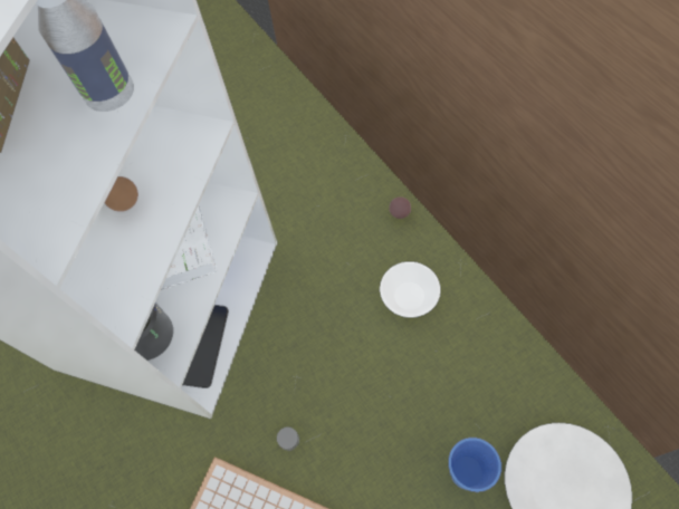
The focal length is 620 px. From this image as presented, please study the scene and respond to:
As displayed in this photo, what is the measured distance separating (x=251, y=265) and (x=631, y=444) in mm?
678

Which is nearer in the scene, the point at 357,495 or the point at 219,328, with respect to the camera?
the point at 357,495

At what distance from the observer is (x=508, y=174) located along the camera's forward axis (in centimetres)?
148.9

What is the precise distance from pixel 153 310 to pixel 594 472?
683mm

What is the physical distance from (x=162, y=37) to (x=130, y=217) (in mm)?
226

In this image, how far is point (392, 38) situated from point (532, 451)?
1083mm

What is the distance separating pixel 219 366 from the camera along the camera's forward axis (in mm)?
1034

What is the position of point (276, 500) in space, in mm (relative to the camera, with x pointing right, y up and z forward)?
(-95, -370, 927)

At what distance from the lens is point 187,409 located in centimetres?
98.5

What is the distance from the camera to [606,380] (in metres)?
1.655

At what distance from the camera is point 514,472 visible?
928 mm

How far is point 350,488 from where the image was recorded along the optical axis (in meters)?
0.945

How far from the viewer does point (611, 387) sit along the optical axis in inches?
65.29

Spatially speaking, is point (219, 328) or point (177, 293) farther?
point (219, 328)

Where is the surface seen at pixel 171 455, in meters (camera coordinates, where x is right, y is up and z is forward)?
(-0.268, -0.322, 0.981)

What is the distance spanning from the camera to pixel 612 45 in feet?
3.274
